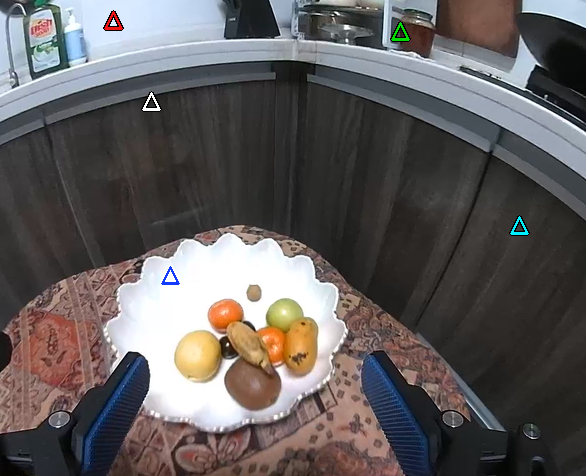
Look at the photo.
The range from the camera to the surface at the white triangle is 16.6in.
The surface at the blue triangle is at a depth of 16.4in.
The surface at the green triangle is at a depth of 28.2in.
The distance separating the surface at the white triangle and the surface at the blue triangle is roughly 10.9in.
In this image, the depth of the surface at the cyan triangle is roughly 11.2in.
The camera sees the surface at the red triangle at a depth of 25.6in.
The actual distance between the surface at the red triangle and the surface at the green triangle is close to 32.7in.
